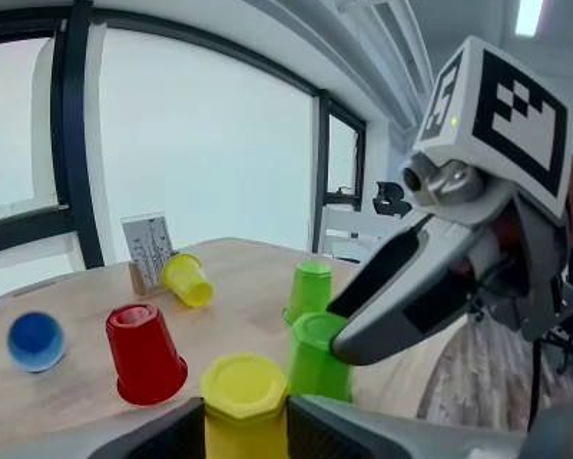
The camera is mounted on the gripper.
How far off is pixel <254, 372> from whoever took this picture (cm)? 9.5 cm
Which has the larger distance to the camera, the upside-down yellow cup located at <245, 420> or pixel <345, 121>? pixel <345, 121>
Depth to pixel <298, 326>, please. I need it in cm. 14.2 cm
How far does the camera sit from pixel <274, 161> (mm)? 1495 mm
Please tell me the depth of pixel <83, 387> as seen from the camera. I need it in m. 0.112 m
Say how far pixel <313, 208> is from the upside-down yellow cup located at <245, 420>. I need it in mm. 1863 mm
